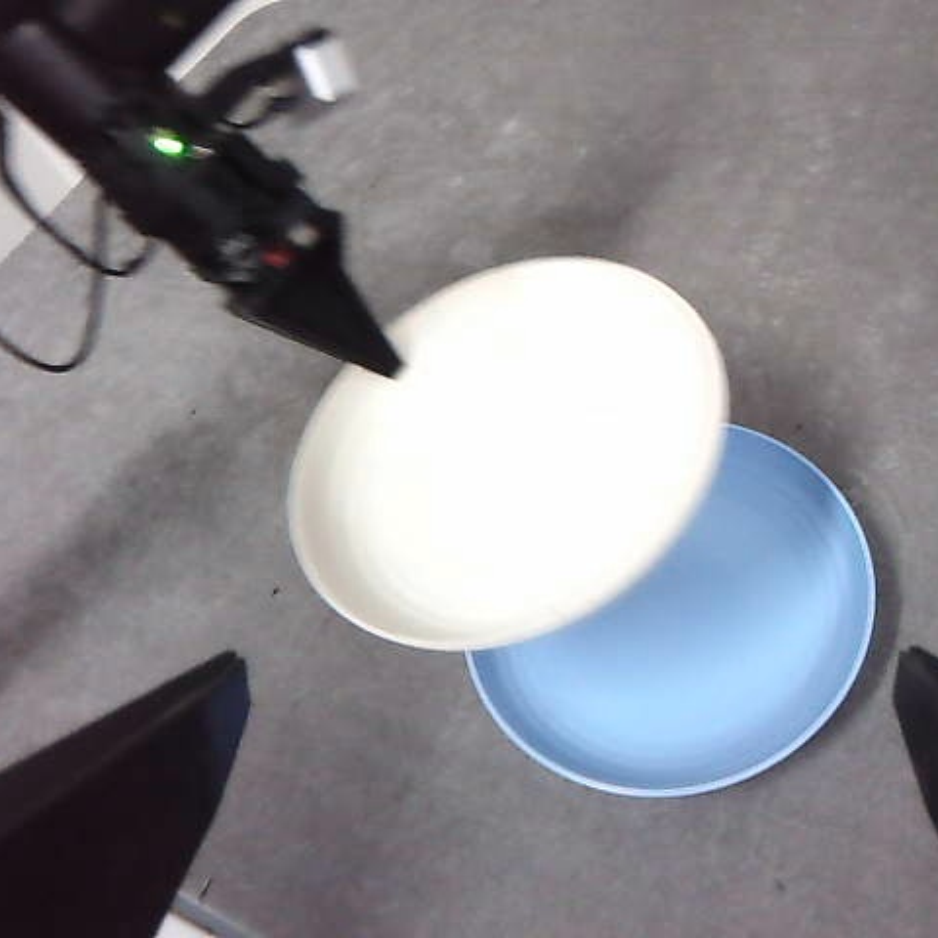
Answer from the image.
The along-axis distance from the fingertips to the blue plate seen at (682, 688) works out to 0.245 metres.
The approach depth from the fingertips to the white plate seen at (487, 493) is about 0.264 metres.
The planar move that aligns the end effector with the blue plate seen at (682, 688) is 0.053 metres to the right and 0.176 metres down.
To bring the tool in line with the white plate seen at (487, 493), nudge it left.
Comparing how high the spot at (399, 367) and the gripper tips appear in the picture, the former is higher.
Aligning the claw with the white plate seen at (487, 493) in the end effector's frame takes 0.038 metres to the left and 0.084 metres down.
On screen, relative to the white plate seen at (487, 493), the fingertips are lower.
